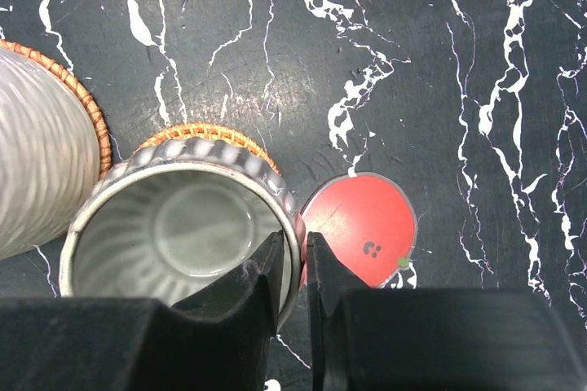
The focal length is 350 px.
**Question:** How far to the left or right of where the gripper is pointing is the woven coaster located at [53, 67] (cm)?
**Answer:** Should be 12.4 centimeters left.

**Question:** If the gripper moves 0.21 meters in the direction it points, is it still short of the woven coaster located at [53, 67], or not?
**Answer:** No.

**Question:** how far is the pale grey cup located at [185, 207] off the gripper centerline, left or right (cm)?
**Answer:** 6.2 centimeters left, approximately.

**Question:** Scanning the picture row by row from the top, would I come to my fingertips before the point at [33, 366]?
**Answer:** Yes.

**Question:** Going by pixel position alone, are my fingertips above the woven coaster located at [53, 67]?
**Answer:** No.

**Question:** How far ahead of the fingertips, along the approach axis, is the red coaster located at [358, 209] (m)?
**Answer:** Looks like 0.061 meters.

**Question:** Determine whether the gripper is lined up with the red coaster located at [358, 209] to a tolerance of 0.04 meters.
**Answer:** No.

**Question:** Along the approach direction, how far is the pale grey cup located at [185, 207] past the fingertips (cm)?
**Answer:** 4.1 centimeters forward.

